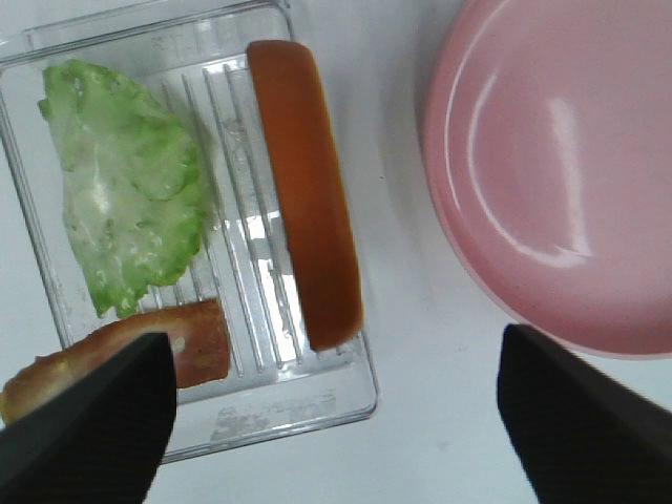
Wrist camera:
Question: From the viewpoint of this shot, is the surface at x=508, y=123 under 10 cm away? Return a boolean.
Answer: False

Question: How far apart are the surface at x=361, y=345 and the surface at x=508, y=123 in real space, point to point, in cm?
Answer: 14.0 cm.

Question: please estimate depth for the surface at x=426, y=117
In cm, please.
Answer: 25.1 cm.

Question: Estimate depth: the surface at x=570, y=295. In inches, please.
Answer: 10.8 in.

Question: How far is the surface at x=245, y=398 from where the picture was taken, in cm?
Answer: 28.3 cm.

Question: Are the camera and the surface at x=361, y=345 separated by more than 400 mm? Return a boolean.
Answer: False

